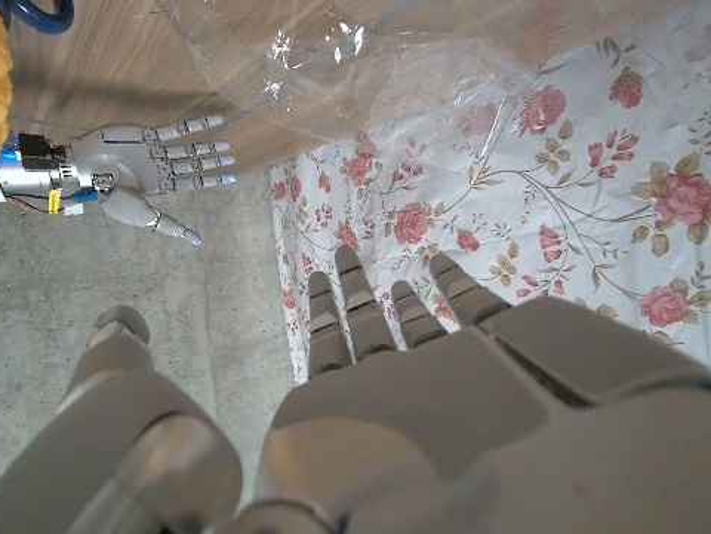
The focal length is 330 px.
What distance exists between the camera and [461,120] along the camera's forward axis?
621 mm

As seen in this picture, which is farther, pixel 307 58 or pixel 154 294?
pixel 154 294

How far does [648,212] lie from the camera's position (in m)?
0.47

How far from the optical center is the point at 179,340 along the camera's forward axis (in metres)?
0.90

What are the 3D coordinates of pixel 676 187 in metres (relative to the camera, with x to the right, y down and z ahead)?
(0.403, -0.092, 0.459)

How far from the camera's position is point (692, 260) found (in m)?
0.45

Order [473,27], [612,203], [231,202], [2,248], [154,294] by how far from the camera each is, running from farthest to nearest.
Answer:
[231,202], [154,294], [2,248], [612,203], [473,27]

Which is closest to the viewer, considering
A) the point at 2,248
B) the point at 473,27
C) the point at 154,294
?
the point at 473,27

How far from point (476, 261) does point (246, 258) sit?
2.363ft

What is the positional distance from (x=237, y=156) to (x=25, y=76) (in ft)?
1.50

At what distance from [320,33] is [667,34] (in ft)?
1.42

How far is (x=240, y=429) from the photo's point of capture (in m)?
1.04

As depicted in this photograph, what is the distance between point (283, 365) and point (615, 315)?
0.96 m

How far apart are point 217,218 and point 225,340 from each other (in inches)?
13.72

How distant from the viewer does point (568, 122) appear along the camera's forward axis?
1.739 ft

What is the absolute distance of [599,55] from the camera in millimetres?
503

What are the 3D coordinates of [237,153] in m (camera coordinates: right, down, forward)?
(-0.295, -0.259, 0.804)

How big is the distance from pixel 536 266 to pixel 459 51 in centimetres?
33.2

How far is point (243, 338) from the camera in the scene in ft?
3.44

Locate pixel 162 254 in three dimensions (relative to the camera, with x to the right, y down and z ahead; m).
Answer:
(-0.533, -0.032, 0.866)

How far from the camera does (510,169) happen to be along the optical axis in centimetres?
58.1

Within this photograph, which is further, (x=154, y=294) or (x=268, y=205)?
(x=268, y=205)

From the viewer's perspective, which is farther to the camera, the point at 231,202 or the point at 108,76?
the point at 231,202
